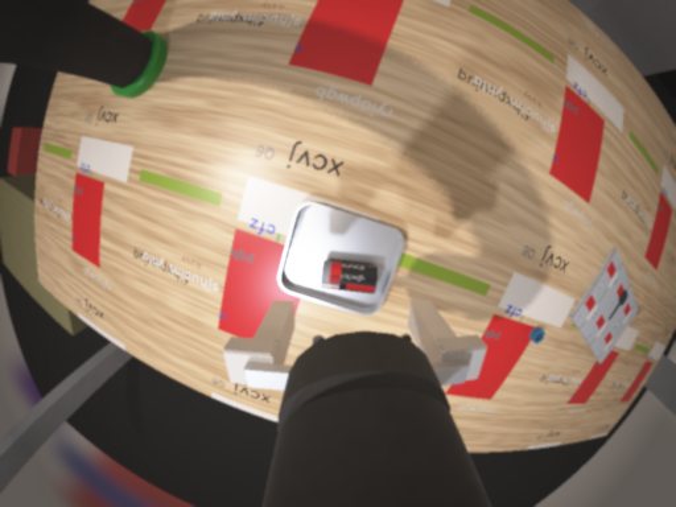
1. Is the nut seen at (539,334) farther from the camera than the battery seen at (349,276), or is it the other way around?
nut
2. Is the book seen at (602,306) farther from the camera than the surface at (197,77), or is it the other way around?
book seen at (602,306)
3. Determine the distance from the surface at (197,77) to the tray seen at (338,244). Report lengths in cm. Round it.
24
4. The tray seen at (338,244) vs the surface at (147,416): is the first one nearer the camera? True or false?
True
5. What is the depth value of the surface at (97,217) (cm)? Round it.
26
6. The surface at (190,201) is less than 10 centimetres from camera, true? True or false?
False
